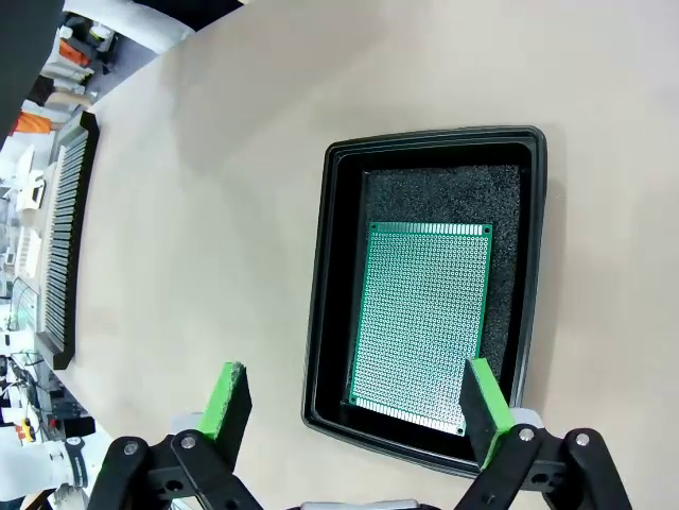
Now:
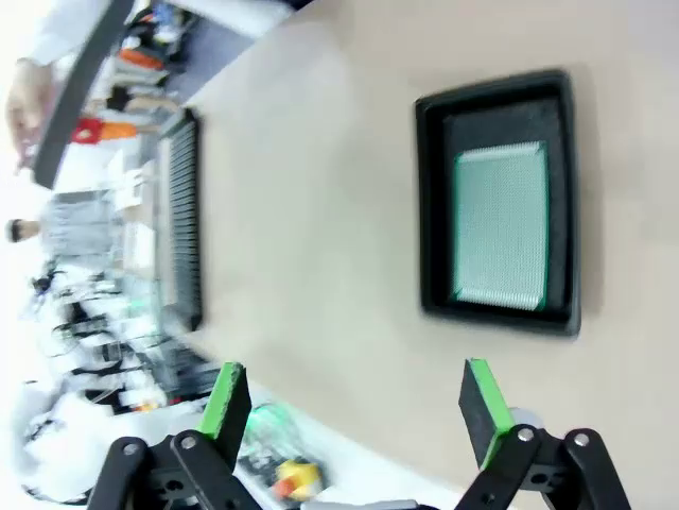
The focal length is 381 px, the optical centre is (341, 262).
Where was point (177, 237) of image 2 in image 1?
[54, 259]
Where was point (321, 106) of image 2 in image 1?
[219, 135]
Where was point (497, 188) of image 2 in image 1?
[420, 275]
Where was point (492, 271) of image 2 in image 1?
[402, 380]
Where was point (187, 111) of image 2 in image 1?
[85, 118]
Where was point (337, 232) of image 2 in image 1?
[214, 292]
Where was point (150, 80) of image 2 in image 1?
[75, 75]
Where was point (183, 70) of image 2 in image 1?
[108, 70]
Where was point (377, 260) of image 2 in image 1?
[256, 337]
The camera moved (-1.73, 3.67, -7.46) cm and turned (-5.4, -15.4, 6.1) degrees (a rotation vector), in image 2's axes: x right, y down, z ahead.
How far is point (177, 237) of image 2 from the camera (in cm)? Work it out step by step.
Match in image 1: (54, 259)
Lens distortion: too large to triangulate
Depth by eye ≈ 81.7 cm
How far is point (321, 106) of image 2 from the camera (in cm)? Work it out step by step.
Match in image 1: (219, 135)
Lens distortion: too large to triangulate
Depth by eye ≈ 44.4 cm
